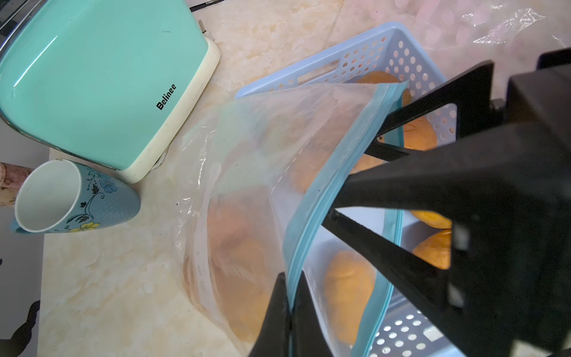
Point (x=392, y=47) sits 30.1 centimetres from the camera.
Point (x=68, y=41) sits 19.4 centimetres from the camera.
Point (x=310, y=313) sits 6.9 centimetres from the camera.
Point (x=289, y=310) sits 7.3 centimetres from the camera.
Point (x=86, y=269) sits 30.5 centimetres from the camera.
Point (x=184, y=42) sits 30.2 centimetres from the camera.
